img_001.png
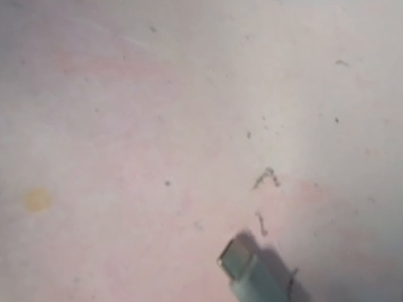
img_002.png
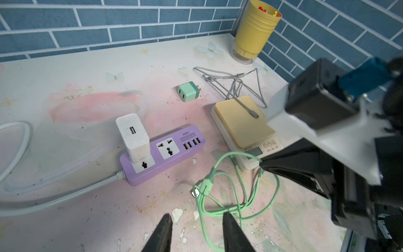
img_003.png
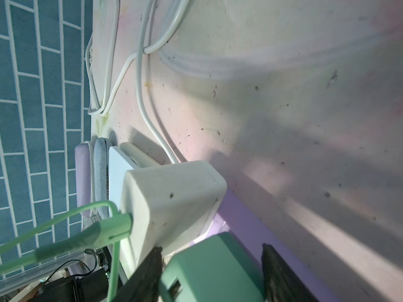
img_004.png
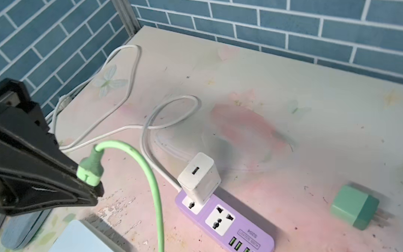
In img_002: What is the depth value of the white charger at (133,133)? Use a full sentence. The camera's distance to the white charger at (133,133) comes out to 20.5 cm.
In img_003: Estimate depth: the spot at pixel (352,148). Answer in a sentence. Relative to the camera, the spot at pixel (352,148) sits at a depth of 9.0 cm.
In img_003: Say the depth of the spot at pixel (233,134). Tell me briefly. The depth of the spot at pixel (233,134) is 14.4 cm.
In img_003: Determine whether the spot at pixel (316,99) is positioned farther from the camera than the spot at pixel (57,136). No
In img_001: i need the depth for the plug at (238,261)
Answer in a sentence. From the lens, the plug at (238,261) is about 10.0 cm away.
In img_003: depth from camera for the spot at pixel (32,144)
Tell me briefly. The spot at pixel (32,144) sits 47.6 cm from the camera.
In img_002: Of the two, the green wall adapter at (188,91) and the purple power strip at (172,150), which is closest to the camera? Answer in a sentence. Depth-wise, of the green wall adapter at (188,91) and the purple power strip at (172,150), the nearer is the purple power strip.
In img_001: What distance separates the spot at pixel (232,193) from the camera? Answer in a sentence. By my estimate, the spot at pixel (232,193) is 9.6 cm from the camera.
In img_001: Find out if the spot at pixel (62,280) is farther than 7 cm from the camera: Yes
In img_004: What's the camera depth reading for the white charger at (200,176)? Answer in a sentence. From the lens, the white charger at (200,176) is about 35.4 cm away.
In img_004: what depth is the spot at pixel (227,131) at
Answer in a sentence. Measured from the camera, the spot at pixel (227,131) is 50.1 cm away.
